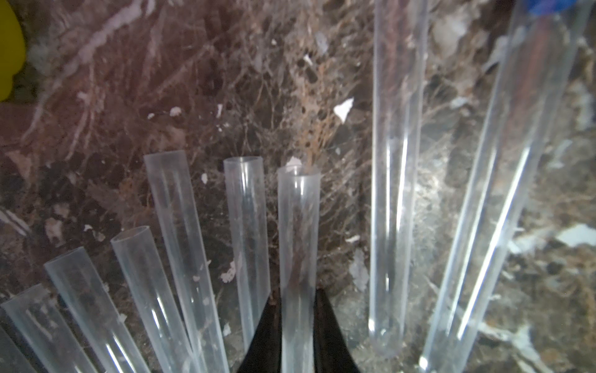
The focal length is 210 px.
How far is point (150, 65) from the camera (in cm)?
8.7
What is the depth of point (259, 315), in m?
0.11
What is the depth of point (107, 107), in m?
0.09
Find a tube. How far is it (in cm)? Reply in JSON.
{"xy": [243, 168], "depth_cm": 9.0}
